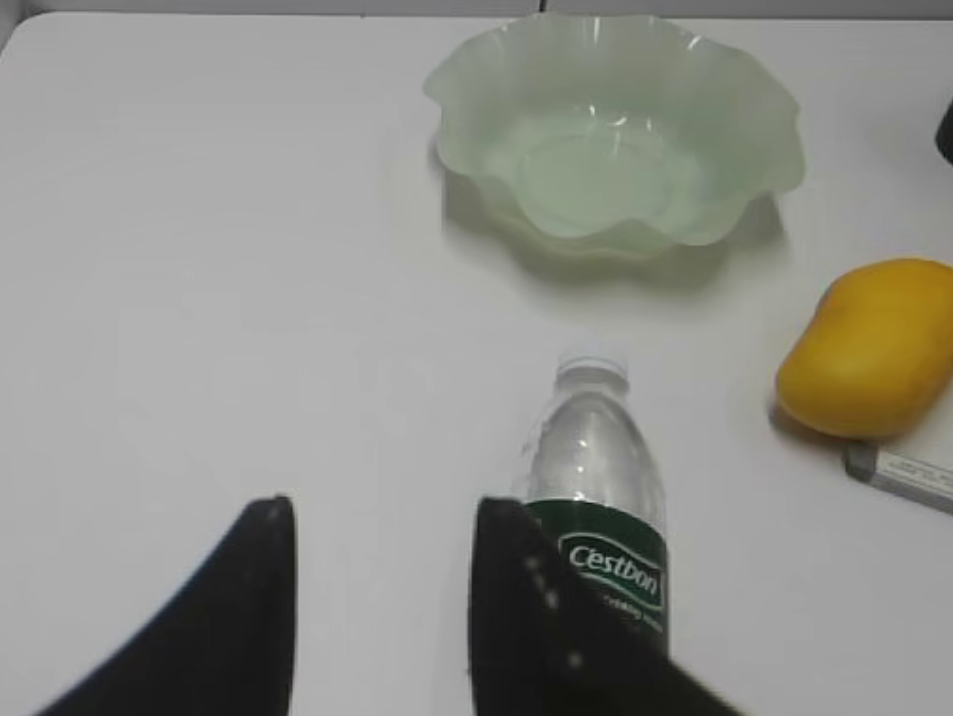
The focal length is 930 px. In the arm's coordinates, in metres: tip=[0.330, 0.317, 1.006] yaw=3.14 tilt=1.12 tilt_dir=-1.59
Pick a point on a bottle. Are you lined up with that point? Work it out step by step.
Bottle: pixel (601, 503)
Going straight down, the gripper lands: below the picture
Gap right in the picture ≈ 0.094 m
Gap up in the picture ≈ 0.134 m
Picture right, in the arm's axes = (cos(yaw), sin(yaw)) = (cos(3.14), sin(3.14)) = (-1.000, 0.002)
Picture up, in the arm's axes = (-sin(yaw), cos(yaw)) = (-0.002, -1.000)
Move = gap right × picture right + gap up × picture up = 0.094 × (-1.000, 0.002) + 0.134 × (-0.002, -1.000) = (-0.094, -0.134) m
Goal = tip + move = (0.330, 0.317) + (-0.094, -0.134) = (0.236, 0.183) m
Distance to move = √((-0.094)² + (-0.134)²) = 0.164 m
Lined up (within 0.02 m)? 0.164 ≥ 0.02, so no
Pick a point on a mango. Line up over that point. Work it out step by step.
Mango: pixel (874, 350)
Going straight down, the gripper lands: below the picture
Gap right in the picture ≈ 0.225 m
Gap up in the picture ≈ 0.210 m
Picture right, in the arm's axes = (cos(yaw), sin(yaw)) = (cos(3.14), sin(3.14)) = (-1.000, 0.002)
Picture up, in the arm's axes = (-sin(yaw), cos(yaw)) = (-0.002, -1.000)
Move = gap right × picture right + gap up × picture up = 0.225 × (-1.000, 0.002) + 0.210 × (-0.002, -1.000) = (-0.225, -0.210) m
Goal = tip + move = (0.330, 0.317) + (-0.225, -0.210) = (0.105, 0.107) m
Distance to move = √((-0.225)² + (-0.210)²) = 0.308 m
Lined up already (within 0.02 m)? 0.308 ≥ 0.02, so no
